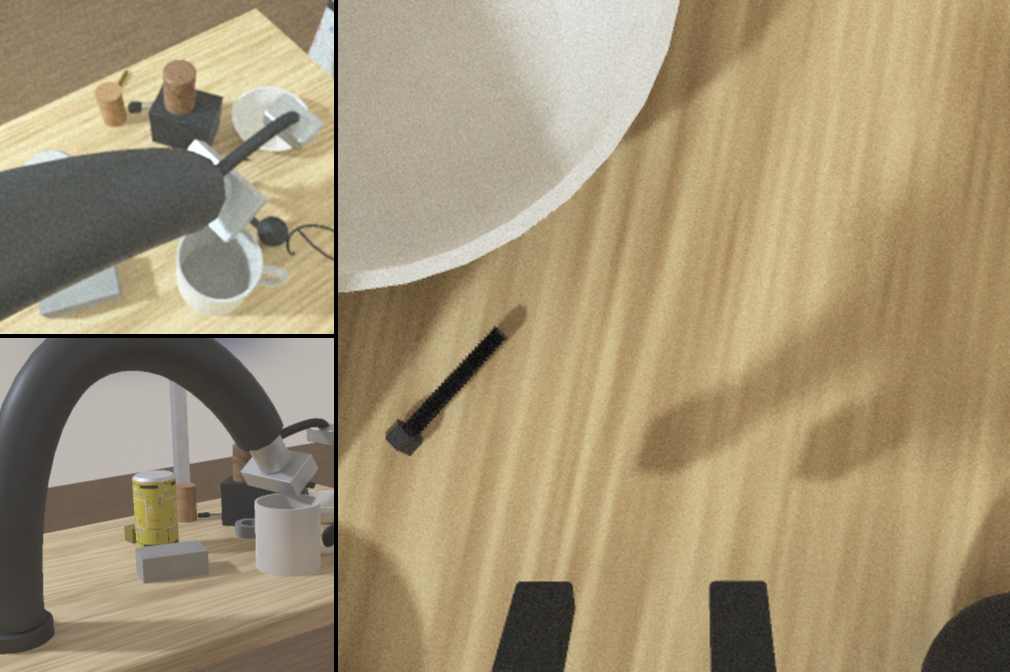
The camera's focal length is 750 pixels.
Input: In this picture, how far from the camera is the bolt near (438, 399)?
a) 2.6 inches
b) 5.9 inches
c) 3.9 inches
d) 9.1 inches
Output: b) 5.9 inches
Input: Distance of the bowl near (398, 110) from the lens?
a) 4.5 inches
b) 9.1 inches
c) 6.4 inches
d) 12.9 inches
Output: c) 6.4 inches
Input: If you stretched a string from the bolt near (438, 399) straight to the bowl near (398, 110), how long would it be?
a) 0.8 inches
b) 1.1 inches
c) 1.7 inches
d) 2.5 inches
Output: d) 2.5 inches
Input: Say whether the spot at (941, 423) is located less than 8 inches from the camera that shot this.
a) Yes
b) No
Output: a) Yes
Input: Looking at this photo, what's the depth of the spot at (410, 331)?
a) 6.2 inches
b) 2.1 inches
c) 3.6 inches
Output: a) 6.2 inches
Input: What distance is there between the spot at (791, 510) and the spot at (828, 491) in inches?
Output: 0.3 inches.
